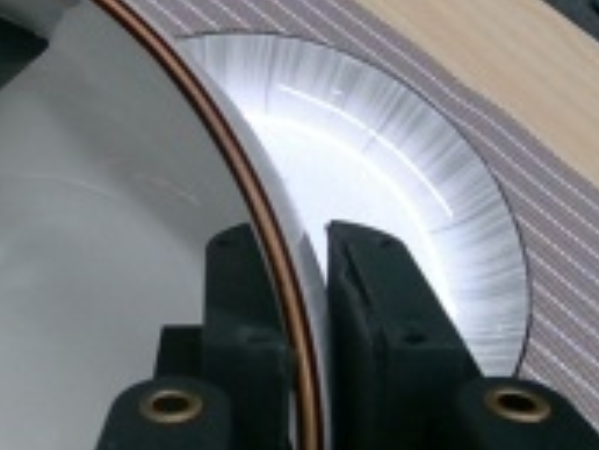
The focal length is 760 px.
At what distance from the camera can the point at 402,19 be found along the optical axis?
0.401 meters

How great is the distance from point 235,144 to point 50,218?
0.200ft

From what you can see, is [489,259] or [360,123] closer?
[489,259]

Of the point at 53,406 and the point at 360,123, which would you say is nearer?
the point at 53,406

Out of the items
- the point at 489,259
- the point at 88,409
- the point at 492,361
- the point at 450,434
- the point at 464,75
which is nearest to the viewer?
the point at 450,434

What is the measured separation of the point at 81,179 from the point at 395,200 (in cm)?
21.0

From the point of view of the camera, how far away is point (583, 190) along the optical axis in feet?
1.231

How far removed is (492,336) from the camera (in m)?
0.282

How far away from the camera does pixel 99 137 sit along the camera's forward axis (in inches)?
4.56

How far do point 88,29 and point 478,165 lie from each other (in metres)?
0.242

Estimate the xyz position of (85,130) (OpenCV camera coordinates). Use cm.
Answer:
(-3.3, -1.5, 11.5)

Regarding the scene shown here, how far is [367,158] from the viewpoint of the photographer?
325 mm

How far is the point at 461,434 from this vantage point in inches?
2.63

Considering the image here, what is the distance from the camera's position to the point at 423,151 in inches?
12.73

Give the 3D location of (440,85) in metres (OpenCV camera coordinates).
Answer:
(0.068, -0.068, 0.380)

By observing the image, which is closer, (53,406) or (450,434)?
(450,434)

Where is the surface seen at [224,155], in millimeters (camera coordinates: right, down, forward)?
(-8, -8, 82)

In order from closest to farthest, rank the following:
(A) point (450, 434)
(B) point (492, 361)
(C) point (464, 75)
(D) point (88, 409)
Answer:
(A) point (450, 434) → (D) point (88, 409) → (B) point (492, 361) → (C) point (464, 75)

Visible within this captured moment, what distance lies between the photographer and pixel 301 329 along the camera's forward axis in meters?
0.078

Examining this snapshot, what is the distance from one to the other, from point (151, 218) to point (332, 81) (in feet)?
0.701

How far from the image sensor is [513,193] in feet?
1.172

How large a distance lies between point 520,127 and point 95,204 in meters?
0.297
